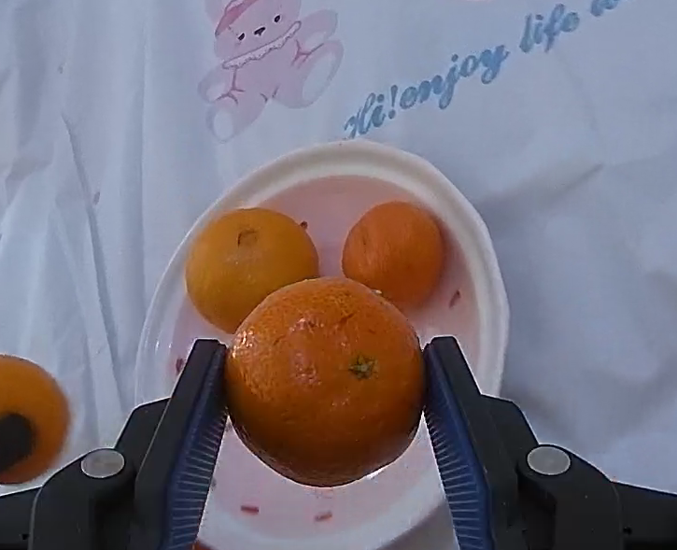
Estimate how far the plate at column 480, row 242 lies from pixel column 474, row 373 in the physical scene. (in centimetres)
Estimated: 5.0 centimetres.

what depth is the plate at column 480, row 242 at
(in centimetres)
21.7 centimetres or so.

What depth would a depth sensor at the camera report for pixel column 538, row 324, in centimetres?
It's roughly 21.1 centimetres from the lens.

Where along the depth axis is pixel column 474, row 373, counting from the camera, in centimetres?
Depth: 20.9 centimetres.

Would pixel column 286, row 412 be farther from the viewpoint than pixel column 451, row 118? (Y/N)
N.

